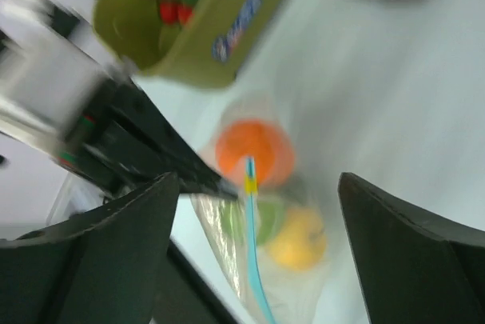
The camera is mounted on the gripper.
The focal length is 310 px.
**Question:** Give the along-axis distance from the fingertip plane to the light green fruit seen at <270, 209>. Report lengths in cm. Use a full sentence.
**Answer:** Depth-wise, along the approach, the light green fruit seen at <270, 209> lies in front of the fingers by 9.0 cm.

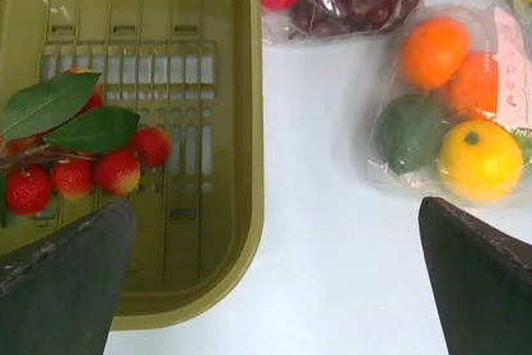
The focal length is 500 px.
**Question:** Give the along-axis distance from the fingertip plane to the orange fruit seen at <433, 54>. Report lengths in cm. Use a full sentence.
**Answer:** Depth-wise, along the approach, the orange fruit seen at <433, 54> lies in front of the fingers by 30.4 cm.

